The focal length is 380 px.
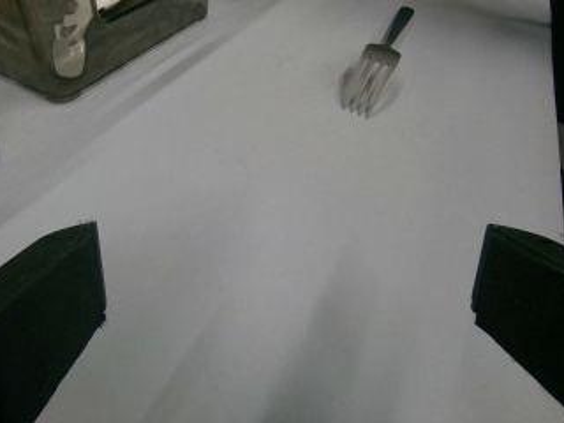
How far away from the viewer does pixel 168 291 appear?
14.6cm

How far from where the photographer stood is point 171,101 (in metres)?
0.218

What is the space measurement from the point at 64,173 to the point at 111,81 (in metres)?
0.076

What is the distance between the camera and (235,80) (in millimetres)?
243

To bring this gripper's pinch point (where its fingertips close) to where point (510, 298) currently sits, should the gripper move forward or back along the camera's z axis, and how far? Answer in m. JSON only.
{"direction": "back", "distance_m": 0.037}

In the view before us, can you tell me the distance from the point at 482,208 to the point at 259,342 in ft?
0.468

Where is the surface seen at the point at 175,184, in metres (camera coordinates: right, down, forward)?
(-0.051, -0.013, 0.180)

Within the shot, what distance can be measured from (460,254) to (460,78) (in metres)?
0.172

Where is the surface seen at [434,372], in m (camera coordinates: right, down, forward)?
(0.057, 0.061, 0.148)

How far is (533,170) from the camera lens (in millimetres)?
241

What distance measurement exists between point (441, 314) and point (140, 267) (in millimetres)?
126

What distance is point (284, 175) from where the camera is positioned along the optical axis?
0.649 feet

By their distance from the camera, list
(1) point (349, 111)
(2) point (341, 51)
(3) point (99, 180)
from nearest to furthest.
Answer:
1. (3) point (99, 180)
2. (1) point (349, 111)
3. (2) point (341, 51)

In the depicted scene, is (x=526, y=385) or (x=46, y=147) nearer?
(x=526, y=385)

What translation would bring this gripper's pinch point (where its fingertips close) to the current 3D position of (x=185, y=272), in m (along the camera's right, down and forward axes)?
(-0.040, 0.017, 0.039)

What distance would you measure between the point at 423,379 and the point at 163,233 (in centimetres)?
11.7

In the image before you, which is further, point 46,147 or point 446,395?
point 46,147

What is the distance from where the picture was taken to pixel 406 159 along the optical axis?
0.737 ft

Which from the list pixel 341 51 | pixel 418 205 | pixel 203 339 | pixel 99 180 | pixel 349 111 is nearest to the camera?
pixel 203 339

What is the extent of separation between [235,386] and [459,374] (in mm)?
85

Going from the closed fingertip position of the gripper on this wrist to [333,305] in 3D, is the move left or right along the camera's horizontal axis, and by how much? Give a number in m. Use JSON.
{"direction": "right", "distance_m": 0.020}

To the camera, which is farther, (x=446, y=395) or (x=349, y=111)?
(x=349, y=111)

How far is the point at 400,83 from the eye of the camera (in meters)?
0.277

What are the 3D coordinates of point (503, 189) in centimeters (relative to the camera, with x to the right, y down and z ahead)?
(12.4, -1.2, 22.4)

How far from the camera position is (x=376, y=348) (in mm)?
149

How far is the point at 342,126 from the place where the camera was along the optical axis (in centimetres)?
23.4

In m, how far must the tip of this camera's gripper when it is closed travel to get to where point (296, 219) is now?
0.067
